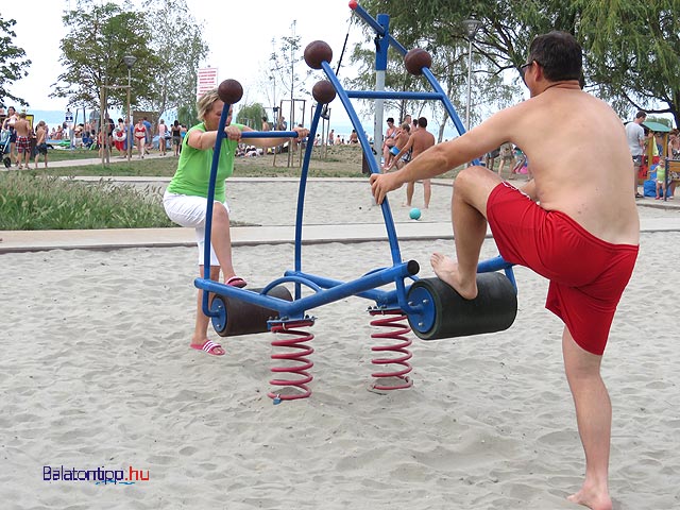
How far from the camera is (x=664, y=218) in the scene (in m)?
12.6

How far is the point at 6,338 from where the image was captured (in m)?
5.23

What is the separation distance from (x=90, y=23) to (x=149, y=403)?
46.7m

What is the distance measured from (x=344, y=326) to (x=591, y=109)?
315 cm

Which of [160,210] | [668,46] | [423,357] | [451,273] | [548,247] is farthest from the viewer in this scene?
[668,46]

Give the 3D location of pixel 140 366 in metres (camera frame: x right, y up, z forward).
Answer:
(-1.10, -0.61, 4.86)

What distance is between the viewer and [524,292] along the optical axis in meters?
7.09

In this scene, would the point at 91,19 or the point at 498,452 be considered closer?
the point at 498,452

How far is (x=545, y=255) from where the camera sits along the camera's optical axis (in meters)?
2.91

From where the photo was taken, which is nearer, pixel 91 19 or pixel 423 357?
pixel 423 357

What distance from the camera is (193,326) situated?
5.73m

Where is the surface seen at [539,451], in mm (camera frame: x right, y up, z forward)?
(856, -842, 3770)

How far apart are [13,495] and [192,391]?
1382 millimetres

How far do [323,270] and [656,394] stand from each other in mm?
3585

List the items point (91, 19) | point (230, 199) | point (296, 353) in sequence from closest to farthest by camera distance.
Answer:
point (296, 353) < point (230, 199) < point (91, 19)

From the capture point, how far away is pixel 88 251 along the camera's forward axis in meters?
7.93

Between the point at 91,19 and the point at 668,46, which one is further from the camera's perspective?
the point at 91,19

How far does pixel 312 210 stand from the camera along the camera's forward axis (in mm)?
13656

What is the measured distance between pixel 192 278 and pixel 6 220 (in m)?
3.60

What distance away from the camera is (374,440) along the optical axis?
3777mm

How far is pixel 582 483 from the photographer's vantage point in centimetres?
341

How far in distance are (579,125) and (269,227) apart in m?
7.17

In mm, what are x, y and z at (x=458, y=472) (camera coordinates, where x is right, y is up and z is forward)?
(473, -867, 3502)
